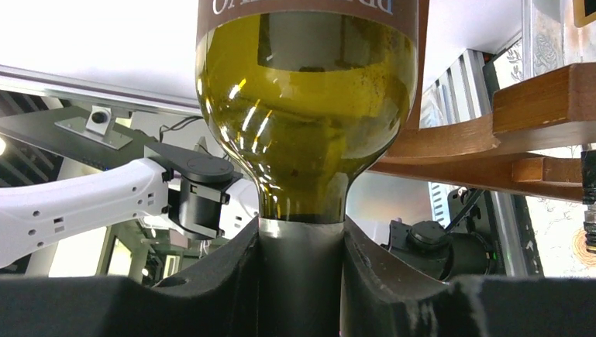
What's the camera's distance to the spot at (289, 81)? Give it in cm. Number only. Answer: 8.8
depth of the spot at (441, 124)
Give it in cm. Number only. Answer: 54.5
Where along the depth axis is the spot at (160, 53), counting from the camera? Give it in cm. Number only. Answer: 55.2
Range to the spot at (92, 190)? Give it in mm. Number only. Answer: 356
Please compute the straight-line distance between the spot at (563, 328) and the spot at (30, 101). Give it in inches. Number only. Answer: 152.8
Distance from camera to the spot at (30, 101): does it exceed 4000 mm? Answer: No
